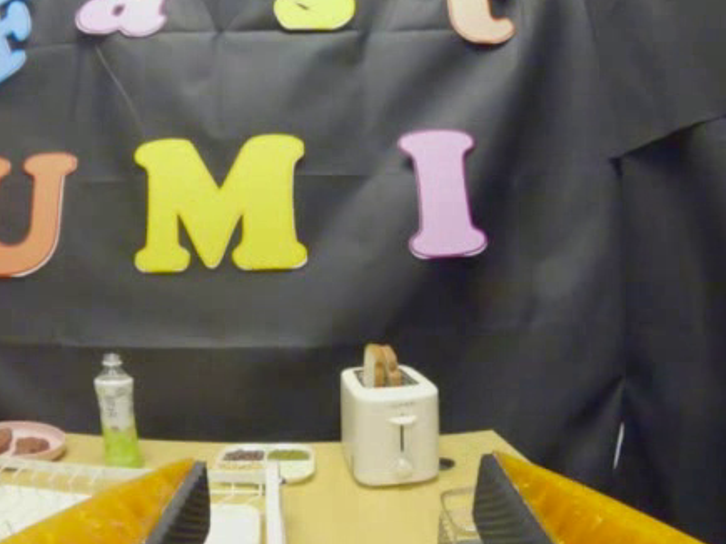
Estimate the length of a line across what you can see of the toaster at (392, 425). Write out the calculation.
Real span ≈ 13.8 cm
Edge pixels: (341, 425), (438, 425)
Span in the image = 438 - 341 = 97 px
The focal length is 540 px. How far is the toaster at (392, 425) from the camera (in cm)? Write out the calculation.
Depth = focal length · real span / span in the image = 540 · 13.8 / 97 = 76.8 cm
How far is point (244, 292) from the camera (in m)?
1.075
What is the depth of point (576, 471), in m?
1.107
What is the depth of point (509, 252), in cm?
116.8
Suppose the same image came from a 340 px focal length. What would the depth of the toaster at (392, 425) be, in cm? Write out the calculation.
Depth = focal length · real span / span in the image = 340 · 13.8 / 97 = 48.4 cm
